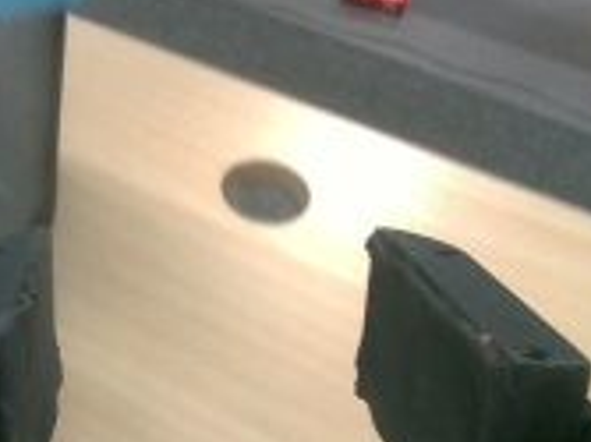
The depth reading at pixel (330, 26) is one hundred seventy-three centimetres.
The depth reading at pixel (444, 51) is one hundred seventy-four centimetres.
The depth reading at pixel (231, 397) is thirty-five centimetres.
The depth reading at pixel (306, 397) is thirty-six centimetres.
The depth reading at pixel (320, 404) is thirty-six centimetres.
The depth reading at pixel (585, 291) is forty-four centimetres.
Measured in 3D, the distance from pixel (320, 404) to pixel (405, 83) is one hundred thirty-five centimetres.
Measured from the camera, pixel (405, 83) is one hundred sixty-four centimetres away.
